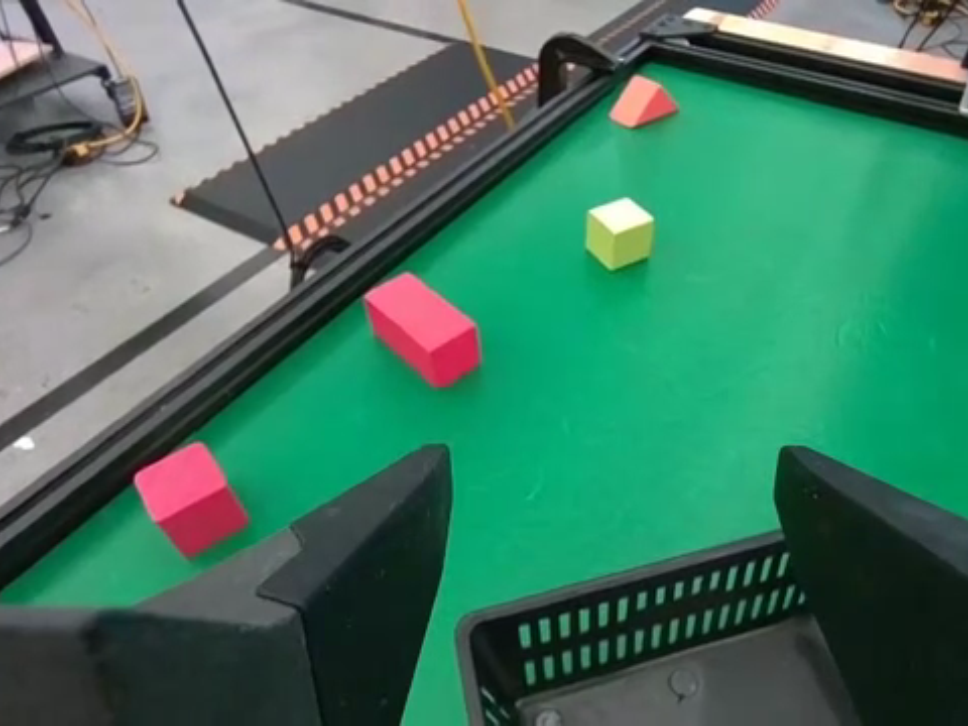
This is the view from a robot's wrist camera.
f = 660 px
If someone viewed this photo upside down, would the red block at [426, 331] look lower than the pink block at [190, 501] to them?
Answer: yes
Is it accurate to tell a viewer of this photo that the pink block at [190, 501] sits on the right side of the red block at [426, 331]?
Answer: no
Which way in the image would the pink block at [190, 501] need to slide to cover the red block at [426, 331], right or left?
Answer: right
